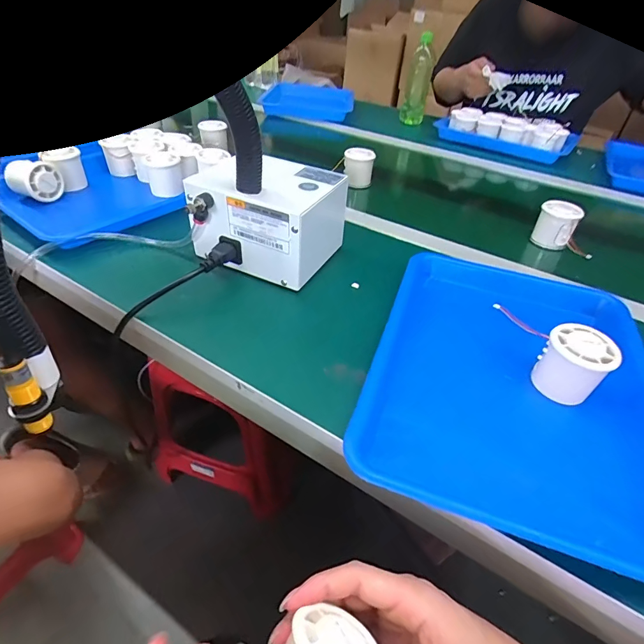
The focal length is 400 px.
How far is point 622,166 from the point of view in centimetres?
88.2

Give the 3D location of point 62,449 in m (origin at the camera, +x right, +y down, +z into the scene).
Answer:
(-0.628, 0.307, 0.959)

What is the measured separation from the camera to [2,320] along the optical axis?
0.264m

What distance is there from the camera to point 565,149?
0.989 metres

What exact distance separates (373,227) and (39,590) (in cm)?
103.5

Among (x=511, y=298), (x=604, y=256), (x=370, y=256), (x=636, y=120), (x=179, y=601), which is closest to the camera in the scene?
(x=511, y=298)

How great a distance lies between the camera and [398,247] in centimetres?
58.6

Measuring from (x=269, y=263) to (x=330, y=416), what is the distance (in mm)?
210

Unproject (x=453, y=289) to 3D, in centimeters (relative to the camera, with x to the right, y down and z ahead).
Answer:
(16.8, -4.1, 50.8)

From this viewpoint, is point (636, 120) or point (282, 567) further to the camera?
point (636, 120)

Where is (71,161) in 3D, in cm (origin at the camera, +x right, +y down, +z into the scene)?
(-39.1, -25.0, 62.0)

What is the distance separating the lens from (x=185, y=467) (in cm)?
95.9

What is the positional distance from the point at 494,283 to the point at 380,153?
821 mm

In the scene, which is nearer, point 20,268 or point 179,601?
point 20,268

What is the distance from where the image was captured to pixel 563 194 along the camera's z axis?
33.54 inches

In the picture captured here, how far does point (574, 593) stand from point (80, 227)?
735 millimetres

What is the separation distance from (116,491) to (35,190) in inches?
29.74

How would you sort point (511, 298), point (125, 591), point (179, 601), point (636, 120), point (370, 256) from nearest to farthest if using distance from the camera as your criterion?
point (511, 298) < point (370, 256) < point (125, 591) < point (179, 601) < point (636, 120)

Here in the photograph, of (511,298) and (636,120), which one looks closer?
(511,298)

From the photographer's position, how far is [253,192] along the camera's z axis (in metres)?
0.447

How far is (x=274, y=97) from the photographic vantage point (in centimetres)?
130.4

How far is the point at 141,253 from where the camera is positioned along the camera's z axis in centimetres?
52.8

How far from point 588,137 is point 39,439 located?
6.215 ft
